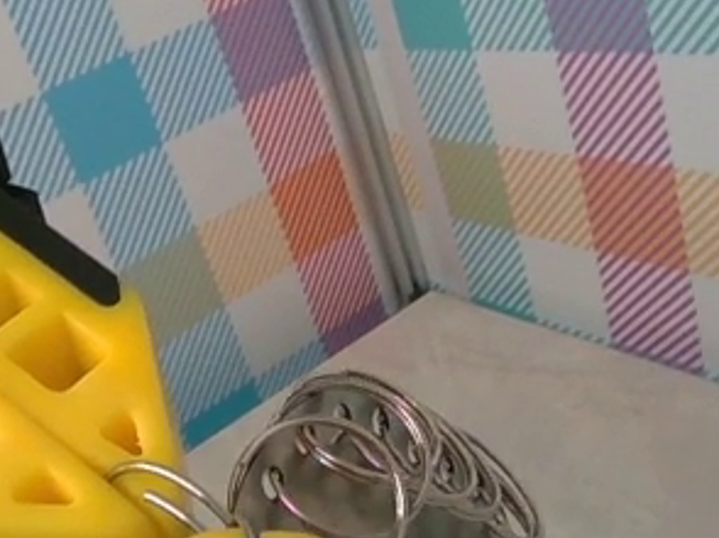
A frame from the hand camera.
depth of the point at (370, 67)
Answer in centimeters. 93.7 cm
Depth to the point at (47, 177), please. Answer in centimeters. 79.3 cm
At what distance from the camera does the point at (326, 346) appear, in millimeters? 1023 mm
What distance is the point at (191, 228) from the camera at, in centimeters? 89.1 cm
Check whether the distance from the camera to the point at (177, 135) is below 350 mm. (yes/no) no
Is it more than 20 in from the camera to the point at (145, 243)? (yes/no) yes
